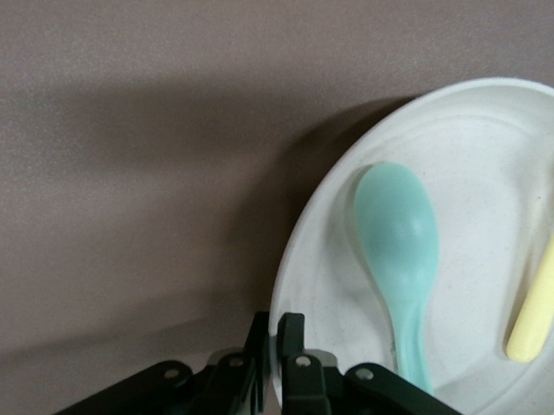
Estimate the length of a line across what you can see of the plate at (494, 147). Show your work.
Real size ≈ 13.6 cm
Edges: (425, 345), (531, 82)
Apparent size = √((531 − 425)² + (345 − 82)²) = 284 px
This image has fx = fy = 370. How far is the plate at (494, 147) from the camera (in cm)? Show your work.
Depth = focal length × real size ÷ apparent size = 370 × 13.6 ÷ 284 = 17.7 cm
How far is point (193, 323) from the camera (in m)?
0.15
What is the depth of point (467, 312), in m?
0.20
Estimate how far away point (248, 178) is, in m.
0.15
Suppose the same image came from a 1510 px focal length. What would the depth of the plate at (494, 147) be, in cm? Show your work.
Depth = focal length × real size ÷ apparent size = 1510 × 13.6 ÷ 284 = 72.3 cm
